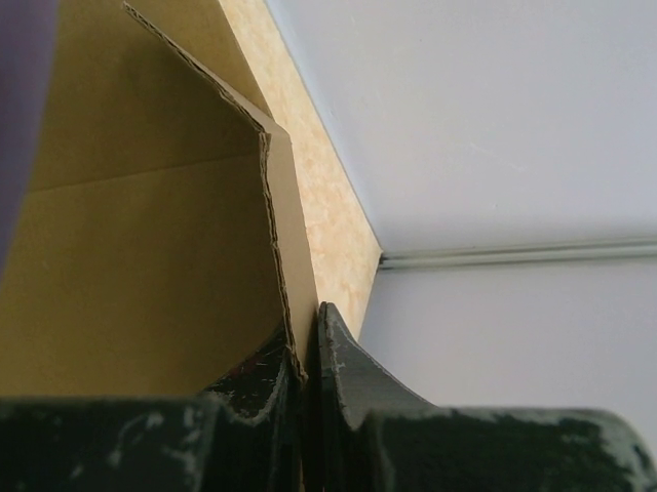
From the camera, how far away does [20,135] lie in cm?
17.3

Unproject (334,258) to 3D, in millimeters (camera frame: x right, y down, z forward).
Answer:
(9, 20, 683)

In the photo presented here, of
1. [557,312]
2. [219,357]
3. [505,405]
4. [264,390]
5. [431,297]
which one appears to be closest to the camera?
[264,390]

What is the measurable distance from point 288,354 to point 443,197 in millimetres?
715

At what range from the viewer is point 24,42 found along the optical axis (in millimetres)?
172

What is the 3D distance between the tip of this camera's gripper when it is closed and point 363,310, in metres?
0.631

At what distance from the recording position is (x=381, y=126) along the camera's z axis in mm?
698

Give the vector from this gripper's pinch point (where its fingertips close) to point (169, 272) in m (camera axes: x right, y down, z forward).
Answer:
(-0.055, -0.011, 0.021)

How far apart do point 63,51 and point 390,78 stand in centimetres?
52.9

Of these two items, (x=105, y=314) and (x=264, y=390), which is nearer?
(x=264, y=390)

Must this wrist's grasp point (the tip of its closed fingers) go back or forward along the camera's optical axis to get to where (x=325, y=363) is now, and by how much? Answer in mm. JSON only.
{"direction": "back", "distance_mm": 56}

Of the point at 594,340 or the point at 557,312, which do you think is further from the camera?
the point at 557,312

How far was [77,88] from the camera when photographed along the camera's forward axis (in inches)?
6.66

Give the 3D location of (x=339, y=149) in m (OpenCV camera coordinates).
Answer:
(0.018, -0.164, 0.752)

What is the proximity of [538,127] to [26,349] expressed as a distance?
2.137ft

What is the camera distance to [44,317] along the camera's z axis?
174mm

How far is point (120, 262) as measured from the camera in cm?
17.2

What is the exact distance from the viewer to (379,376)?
85 mm

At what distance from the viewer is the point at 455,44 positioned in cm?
57.3

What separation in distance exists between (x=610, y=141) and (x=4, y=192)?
692 mm

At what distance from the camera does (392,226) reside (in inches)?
33.87

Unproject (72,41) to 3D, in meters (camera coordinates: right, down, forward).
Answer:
(-0.099, -0.079, 0.169)

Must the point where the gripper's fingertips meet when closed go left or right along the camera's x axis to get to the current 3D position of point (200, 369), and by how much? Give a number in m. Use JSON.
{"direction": "left", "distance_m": 0.042}

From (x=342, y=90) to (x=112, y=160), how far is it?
55.1cm

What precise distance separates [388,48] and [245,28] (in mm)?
196

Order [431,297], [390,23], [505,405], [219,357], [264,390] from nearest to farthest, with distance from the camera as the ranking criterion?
[264,390] < [219,357] < [390,23] < [505,405] < [431,297]

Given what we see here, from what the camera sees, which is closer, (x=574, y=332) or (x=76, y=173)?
(x=76, y=173)
